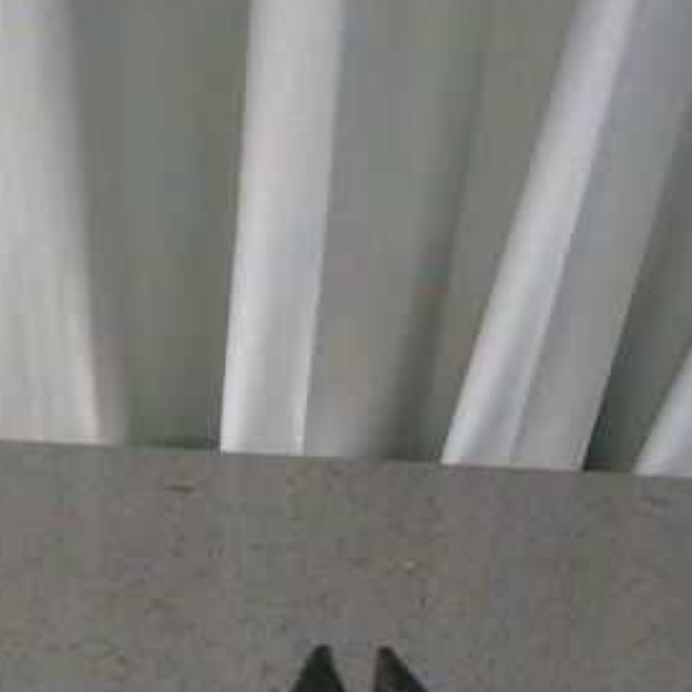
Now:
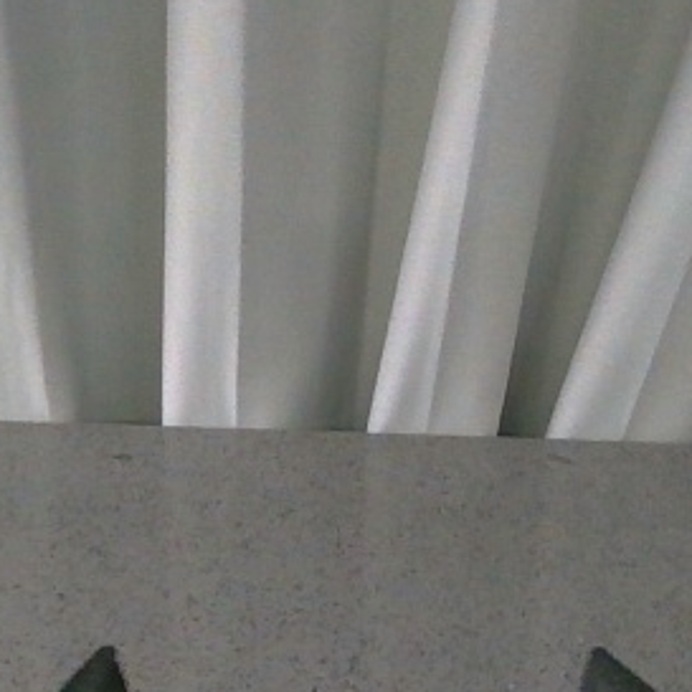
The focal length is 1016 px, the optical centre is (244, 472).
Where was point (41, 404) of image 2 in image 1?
[90, 424]
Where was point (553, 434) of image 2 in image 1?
[644, 470]
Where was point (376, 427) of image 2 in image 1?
[453, 458]
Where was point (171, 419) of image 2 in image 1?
[230, 444]
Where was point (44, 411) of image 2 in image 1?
[92, 433]
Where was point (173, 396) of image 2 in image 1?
[234, 419]
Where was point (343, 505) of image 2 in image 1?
[424, 552]
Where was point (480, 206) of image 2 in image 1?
[590, 228]
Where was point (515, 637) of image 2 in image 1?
out of view
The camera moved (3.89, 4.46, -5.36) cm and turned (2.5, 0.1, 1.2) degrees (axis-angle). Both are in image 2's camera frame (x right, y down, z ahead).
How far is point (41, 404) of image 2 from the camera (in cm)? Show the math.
In image 1: (90, 424)
Lens distortion: small
With the camera's turn undone = (90, 424) rotated by (-2.5, -0.1, -1.2) degrees = (88, 472)
Disparity in y = 472 − 404 = 68 px
Pixels from centre = 472 − 472 = 0 px
Depth = (focal length × move down − pixels from centre × move ahead) / disparity = (1016 × 4.46 − 0 × (-5.36)) / 68 = (4531.36 − 0) / 68 = 4531.36 / 68 = 66.6 cm
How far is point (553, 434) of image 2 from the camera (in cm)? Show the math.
In image 1: (644, 470)
Lens distortion: small
With the camera's turn undone = (644, 470) rotated by (-2.5, -0.1, -1.2) degrees = (643, 506)
Disparity in x = 643 − 553 = 90 px
Pixels from centre = 643 − 244 = 399 px
Depth = (focal length × move right − pixels from centre × move ahead) / disparity = (1016 × 3.89 − 399 × (-5.36)) / 90 = (3952.24 − (-2138.64)) / 90 = 6090.88 / 90 = 67.7 cm
